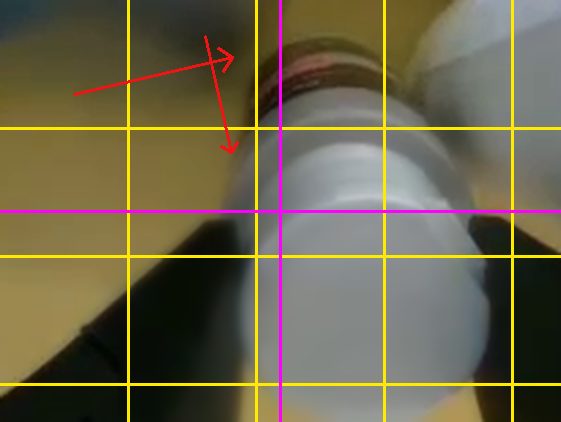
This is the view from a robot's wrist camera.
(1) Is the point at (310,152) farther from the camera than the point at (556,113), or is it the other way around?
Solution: the point at (310,152)
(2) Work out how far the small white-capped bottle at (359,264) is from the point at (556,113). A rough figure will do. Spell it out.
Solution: one inch
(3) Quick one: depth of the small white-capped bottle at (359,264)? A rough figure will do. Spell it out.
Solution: four inches
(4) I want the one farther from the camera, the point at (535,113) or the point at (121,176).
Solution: the point at (121,176)
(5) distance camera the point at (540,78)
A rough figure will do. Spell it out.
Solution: three inches
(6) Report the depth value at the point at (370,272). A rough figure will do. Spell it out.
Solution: four inches
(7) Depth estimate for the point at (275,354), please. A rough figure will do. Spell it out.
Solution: four inches
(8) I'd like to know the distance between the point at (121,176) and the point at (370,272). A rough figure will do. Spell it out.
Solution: four inches
